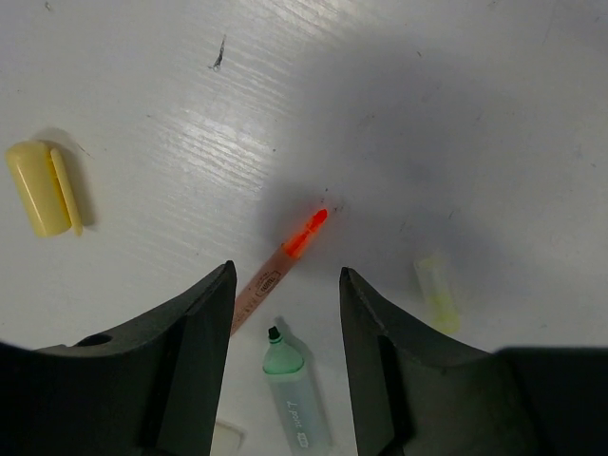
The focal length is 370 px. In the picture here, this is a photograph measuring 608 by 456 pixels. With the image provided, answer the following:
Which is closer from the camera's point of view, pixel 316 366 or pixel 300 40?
pixel 300 40

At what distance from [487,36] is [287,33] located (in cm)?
7.4

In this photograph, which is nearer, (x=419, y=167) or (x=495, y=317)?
(x=419, y=167)

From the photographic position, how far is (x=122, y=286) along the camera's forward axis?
199mm

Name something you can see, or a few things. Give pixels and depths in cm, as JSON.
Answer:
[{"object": "pale yellow cap", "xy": [437, 290], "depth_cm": 18.1}, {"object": "orange-red pen", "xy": [277, 267], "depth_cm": 18.1}, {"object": "mint green pen", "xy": [295, 402], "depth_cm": 21.2}]

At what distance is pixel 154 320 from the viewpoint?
89 millimetres

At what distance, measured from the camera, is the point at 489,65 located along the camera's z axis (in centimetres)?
13.9

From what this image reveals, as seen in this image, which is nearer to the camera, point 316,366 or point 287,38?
point 287,38

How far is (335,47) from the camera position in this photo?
14.2 cm

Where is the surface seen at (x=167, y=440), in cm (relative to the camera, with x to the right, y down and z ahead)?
(-2.9, 4.5, 7.9)

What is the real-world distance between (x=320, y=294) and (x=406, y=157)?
0.260 feet

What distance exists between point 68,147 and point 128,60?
5.1 cm

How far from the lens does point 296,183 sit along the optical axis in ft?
0.544

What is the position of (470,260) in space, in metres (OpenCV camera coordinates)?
(0.079, 0.014, 0.173)

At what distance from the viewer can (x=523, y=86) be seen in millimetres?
141

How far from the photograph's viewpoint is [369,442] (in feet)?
0.281

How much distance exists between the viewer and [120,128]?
0.163 metres

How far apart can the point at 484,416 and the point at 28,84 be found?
201 mm
